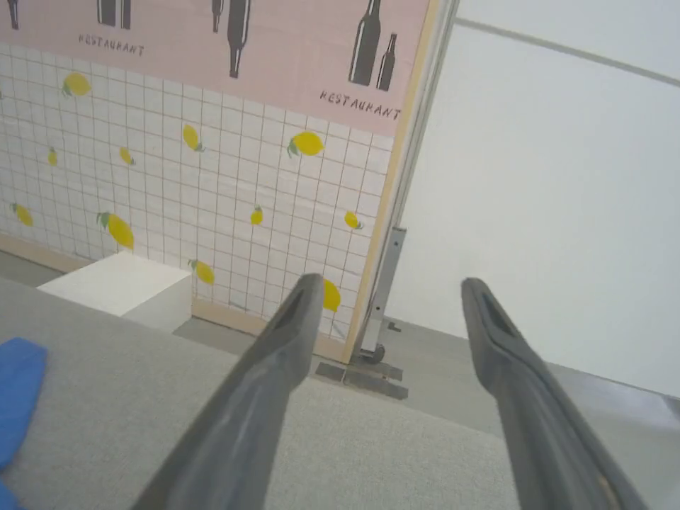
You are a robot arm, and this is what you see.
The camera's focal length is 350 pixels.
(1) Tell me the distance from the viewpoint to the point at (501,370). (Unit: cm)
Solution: 7.6 cm
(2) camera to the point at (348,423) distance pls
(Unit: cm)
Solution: 37.1 cm
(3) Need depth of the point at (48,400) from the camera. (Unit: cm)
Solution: 33.1 cm
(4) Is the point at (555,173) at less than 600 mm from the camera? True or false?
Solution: False
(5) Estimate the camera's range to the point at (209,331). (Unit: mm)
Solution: 1020 mm
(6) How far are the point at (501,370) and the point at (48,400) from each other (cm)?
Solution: 40.4 cm
